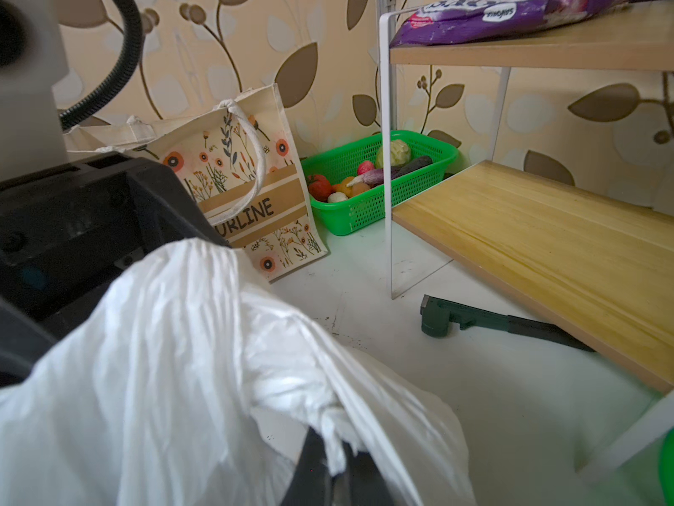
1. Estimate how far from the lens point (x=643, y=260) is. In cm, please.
25.4 cm
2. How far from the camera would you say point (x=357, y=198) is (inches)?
21.9 in
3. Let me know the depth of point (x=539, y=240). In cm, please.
29.2 cm
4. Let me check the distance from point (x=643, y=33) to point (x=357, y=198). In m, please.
0.427 m
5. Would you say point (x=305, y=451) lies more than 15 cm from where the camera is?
no
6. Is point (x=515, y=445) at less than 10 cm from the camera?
no
